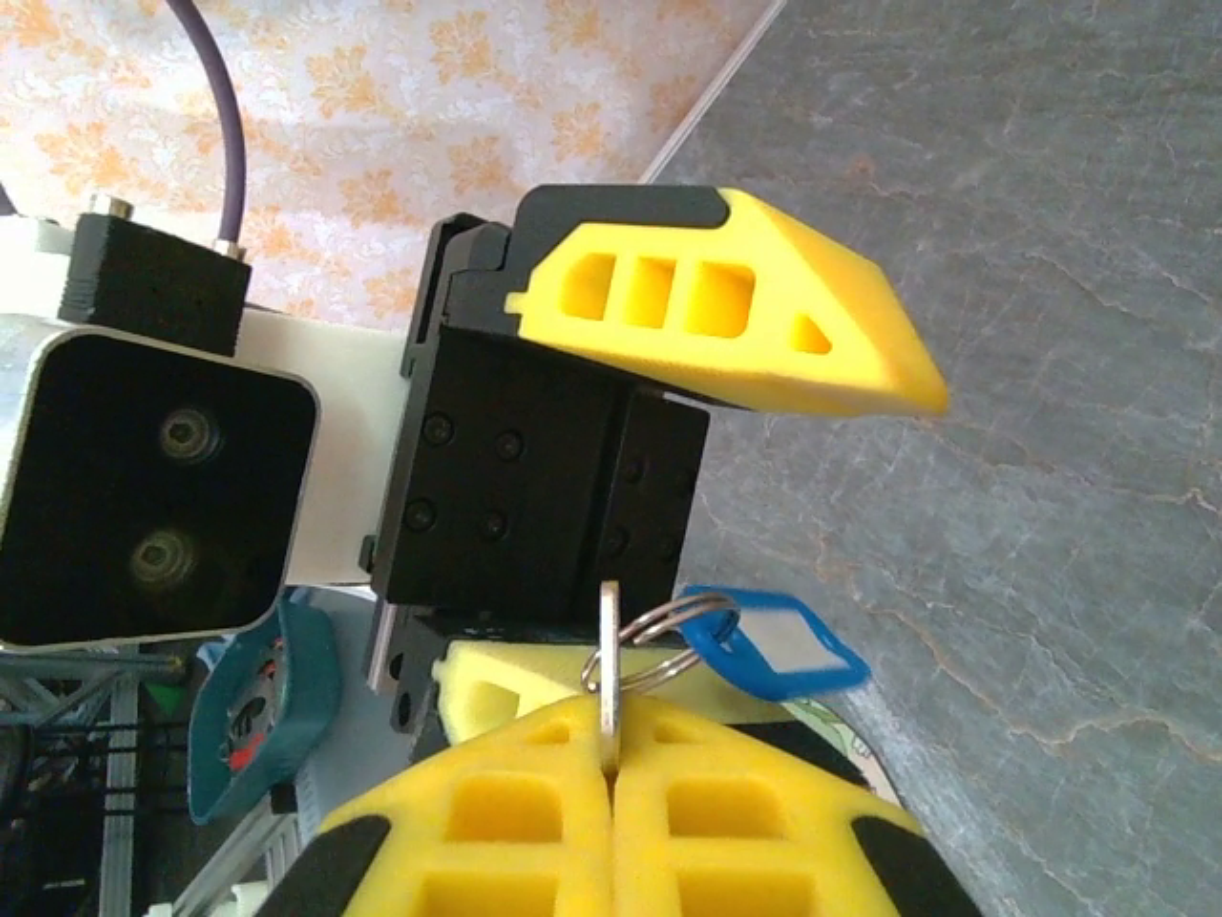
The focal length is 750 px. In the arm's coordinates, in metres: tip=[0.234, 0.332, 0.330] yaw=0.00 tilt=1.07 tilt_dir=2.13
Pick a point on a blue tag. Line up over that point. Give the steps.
Blue tag: at (778, 654)
Where the gripper would land: (1155, 746)
Error right in the image ~ 0.002 m
Error up in the image ~ 0.013 m
Image right, in the arm's axes = (cos(yaw), sin(yaw)) = (cos(0.00), sin(0.00)) = (1.000, 0.000)
Image up, in the arm's axes = (-sin(yaw), cos(yaw)) = (0.000, 1.000)
Move = error right * image right + error up * image up = 0.002 * (1.000, 0.000) + 0.013 * (0.000, 1.000) = (0.002, 0.013) m
Target = tip + move = (0.234, 0.332) + (0.002, 0.013) = (0.236, 0.345) m
Distance to move = sqrt(0.002**2 + 0.013**2) = 0.013 m
Lined up already (within 0.02 m)? 0.013 < 0.02, so yes
